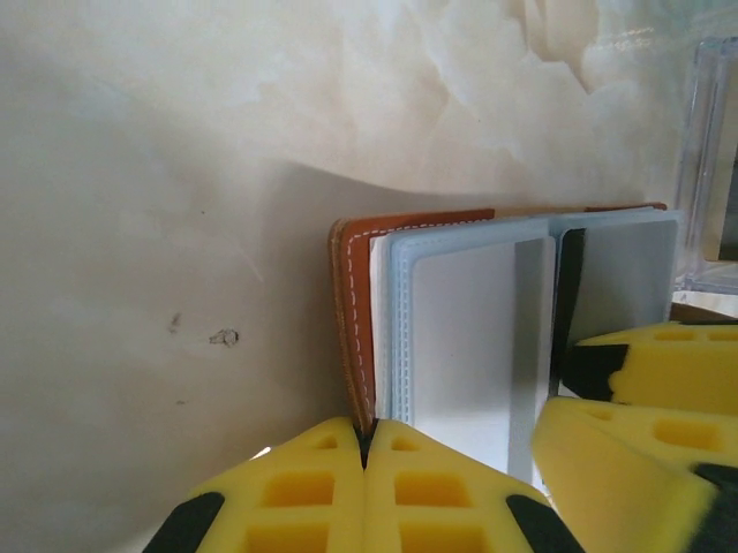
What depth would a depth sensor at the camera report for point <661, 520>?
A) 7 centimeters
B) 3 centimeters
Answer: A) 7 centimeters
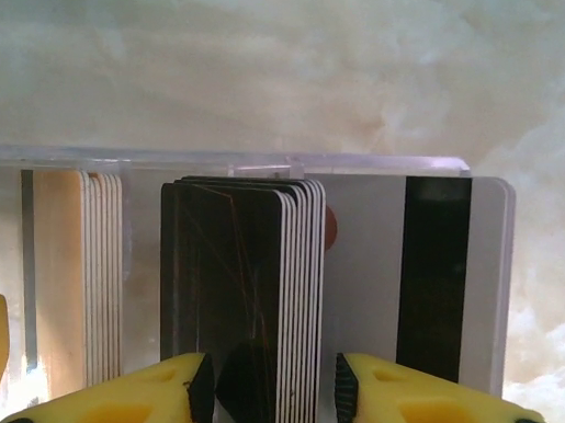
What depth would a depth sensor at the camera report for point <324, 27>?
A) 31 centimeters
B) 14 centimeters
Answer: B) 14 centimeters
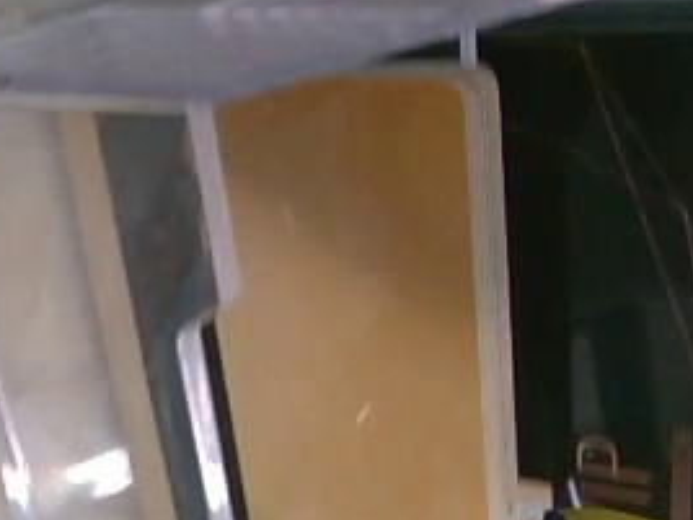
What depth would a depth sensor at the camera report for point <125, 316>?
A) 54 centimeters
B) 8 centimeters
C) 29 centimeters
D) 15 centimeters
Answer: D) 15 centimeters
